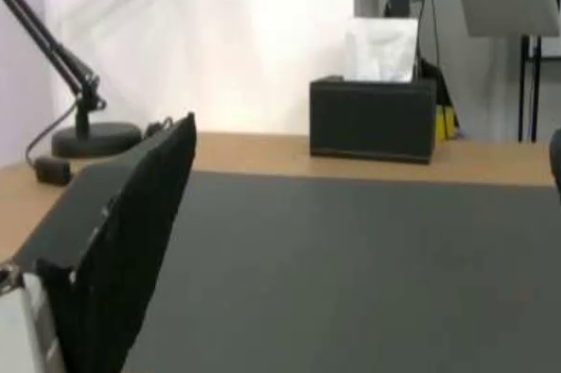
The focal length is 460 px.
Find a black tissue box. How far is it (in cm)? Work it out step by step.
Pixel: (363, 120)
Endpoints: (310, 118), (434, 122)
Apparent span = sqrt((434 - 310)**2 + (122 - 118)**2) = 124 px
Actual span ~ 20.0 cm
Depth = focal length * actual span / apparent span = 460 * 20.0 / 124 = 74.2 cm
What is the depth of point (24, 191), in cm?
60.1
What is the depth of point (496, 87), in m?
3.09
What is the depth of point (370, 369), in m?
0.30
